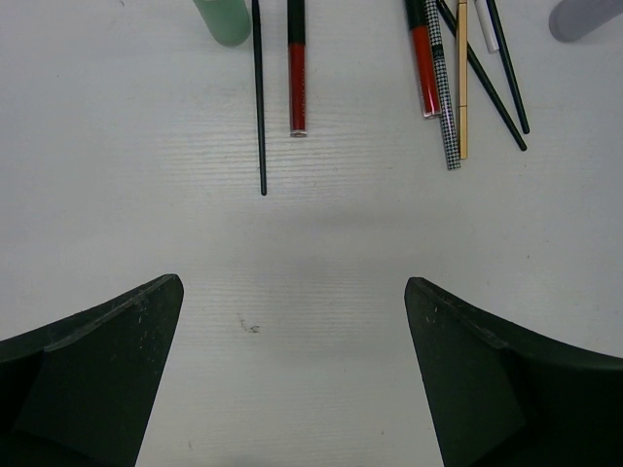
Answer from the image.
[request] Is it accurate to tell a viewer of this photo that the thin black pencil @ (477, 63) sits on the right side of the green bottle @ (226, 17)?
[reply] Yes
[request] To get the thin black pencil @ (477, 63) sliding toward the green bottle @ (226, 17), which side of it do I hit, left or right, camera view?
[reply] Right
